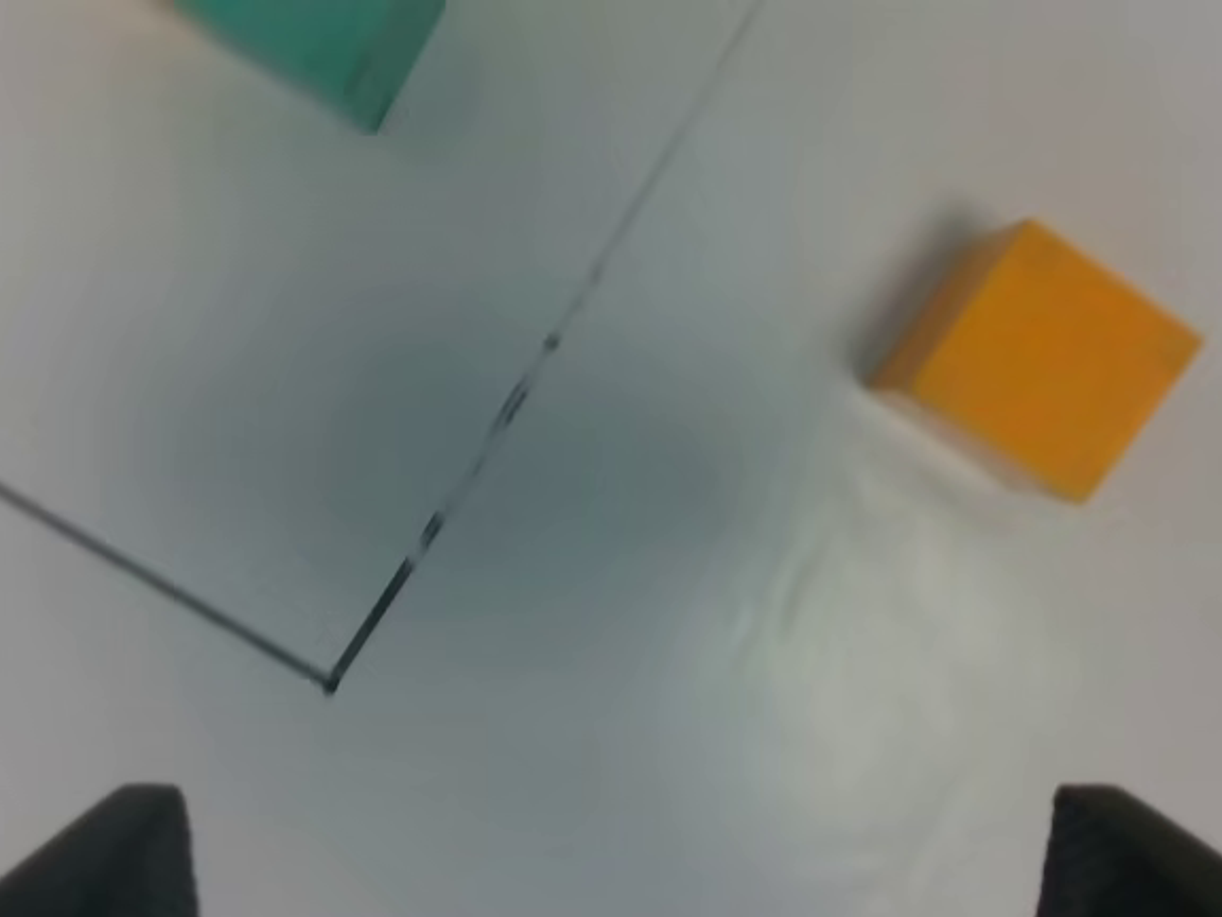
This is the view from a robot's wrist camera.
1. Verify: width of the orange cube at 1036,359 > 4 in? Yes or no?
no
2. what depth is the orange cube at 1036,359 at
Looks like 248 mm.
